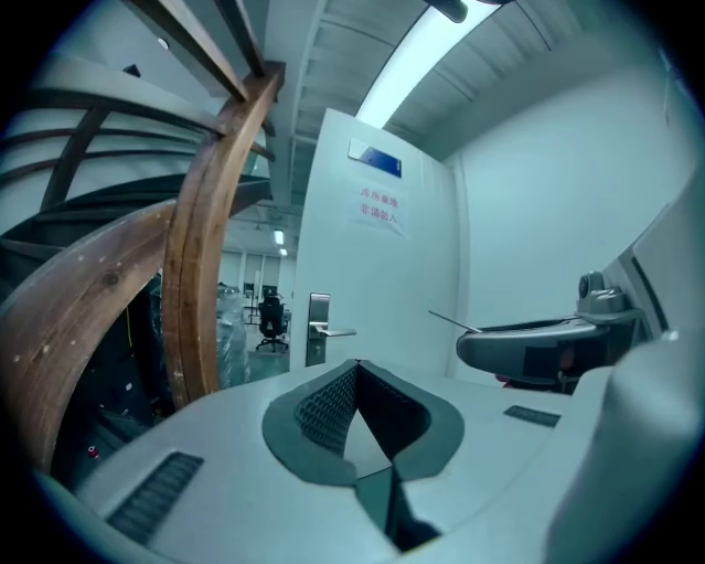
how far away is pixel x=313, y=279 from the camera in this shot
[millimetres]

560 mm, roughly.

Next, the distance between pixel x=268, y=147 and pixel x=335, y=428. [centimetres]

They're about 179 cm apart.

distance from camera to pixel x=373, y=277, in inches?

The depth is 26 in.

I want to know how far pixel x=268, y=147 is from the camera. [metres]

The depth is 1.13 m.

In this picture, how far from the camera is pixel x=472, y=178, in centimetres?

Pixel x=472, y=178 sits about 77 cm away.

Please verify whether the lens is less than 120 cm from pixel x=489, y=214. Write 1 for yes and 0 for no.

1

